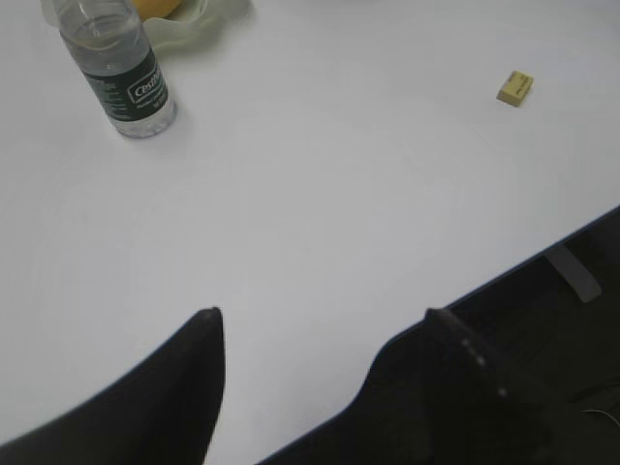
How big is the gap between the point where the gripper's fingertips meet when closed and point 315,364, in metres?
0.21

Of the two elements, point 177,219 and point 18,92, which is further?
point 18,92

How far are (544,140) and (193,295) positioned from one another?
12.79 inches

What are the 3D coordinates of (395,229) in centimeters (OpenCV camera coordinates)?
(6.8, 1.1, 37.8)

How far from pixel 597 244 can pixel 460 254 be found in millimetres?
963

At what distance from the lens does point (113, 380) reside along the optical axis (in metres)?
0.32

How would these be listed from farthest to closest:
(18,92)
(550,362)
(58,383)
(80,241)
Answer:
1. (550,362)
2. (18,92)
3. (80,241)
4. (58,383)

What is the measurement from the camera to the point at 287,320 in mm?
341

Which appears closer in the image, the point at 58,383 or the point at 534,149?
the point at 58,383

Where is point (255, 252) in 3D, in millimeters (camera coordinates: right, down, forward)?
(-43, 29, 370)

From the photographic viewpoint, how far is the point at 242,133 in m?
0.43

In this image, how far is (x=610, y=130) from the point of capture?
426mm

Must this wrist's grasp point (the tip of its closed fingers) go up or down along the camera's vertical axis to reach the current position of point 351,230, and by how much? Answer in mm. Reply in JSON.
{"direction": "up", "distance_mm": 24}

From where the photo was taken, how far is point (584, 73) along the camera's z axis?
46.3 centimetres

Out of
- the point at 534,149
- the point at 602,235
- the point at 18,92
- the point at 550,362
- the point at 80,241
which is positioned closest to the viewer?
the point at 80,241

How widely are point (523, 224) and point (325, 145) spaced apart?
0.18 metres

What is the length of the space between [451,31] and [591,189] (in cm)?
21.7

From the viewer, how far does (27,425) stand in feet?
1.01

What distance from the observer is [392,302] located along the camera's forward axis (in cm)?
34.6

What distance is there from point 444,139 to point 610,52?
0.21 meters

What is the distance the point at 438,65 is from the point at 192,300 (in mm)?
325

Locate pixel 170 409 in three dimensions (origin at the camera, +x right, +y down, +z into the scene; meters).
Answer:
(-0.024, 0.033, 0.082)

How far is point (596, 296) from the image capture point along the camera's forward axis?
1.07 meters

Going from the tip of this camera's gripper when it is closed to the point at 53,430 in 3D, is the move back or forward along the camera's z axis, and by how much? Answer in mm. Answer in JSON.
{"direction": "back", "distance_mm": 51}

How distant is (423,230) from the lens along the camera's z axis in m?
0.38

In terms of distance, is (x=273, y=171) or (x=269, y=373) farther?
(x=273, y=171)

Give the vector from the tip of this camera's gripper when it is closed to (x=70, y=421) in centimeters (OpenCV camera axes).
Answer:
(-3.8, -0.5, -4.8)
